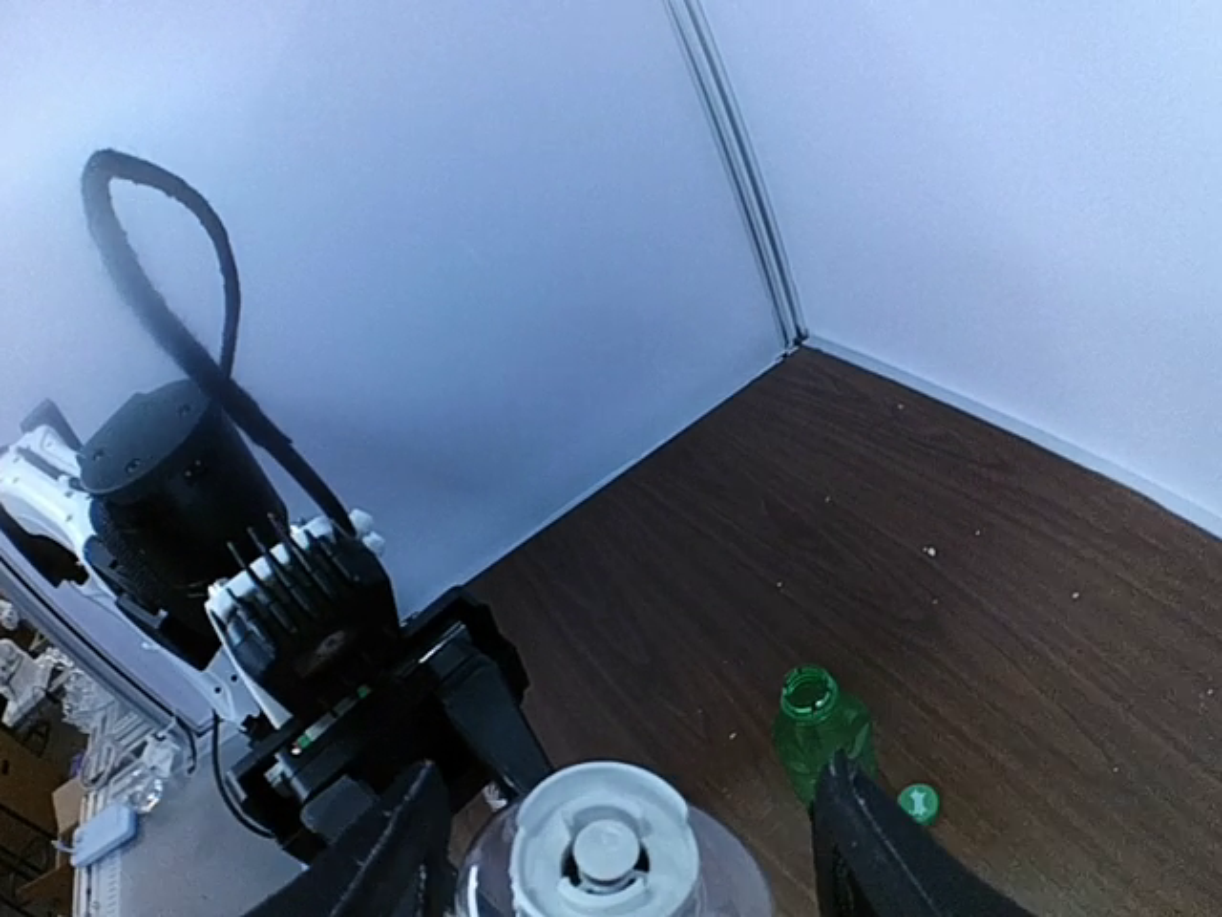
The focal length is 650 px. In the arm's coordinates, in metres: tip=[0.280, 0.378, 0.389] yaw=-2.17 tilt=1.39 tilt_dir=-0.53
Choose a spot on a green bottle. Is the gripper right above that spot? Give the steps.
Green bottle: pixel (821, 721)
Spot straight below the gripper: (630, 801)
Error right in the image ≈ 0.024 m
Error up in the image ≈ 0.135 m
Image right, in the arm's axes = (cos(yaw), sin(yaw)) = (cos(-2.17), sin(-2.17)) = (-0.564, -0.826)
Image up, in the arm's axes = (-sin(yaw), cos(yaw)) = (0.826, -0.564)
Move = error right · image right + error up · image up = 0.024 · (-0.564, -0.826) + 0.135 · (0.826, -0.564) = (0.098, -0.096) m
Target = tip + move = (0.280, 0.378) + (0.098, -0.096) = (0.378, 0.282) m
Distance to move = √(0.098² + (-0.096)²) = 0.137 m
Lined up (within 0.02 m)? 0.137 ≥ 0.02, so no
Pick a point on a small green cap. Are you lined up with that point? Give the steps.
Small green cap: pixel (927, 801)
Spot straight below the gripper: (630, 801)
Error right in the image ≈ 0.080 m
Error up in the image ≈ 0.117 m
Image right, in the arm's axes = (cos(yaw), sin(yaw)) = (cos(-2.17), sin(-2.17)) = (-0.564, -0.826)
Image up, in the arm's axes = (-sin(yaw), cos(yaw)) = (0.826, -0.564)
Move = error right · image right + error up · image up = 0.080 · (-0.564, -0.826) + 0.117 · (0.826, -0.564) = (0.052, -0.132) m
Target = tip + move = (0.280, 0.378) + (0.052, -0.132) = (0.332, 0.246) m
Distance to move = √(0.052² + (-0.132)²) = 0.142 m
Lined up (within 0.02 m)? 0.142 ≥ 0.02, so no
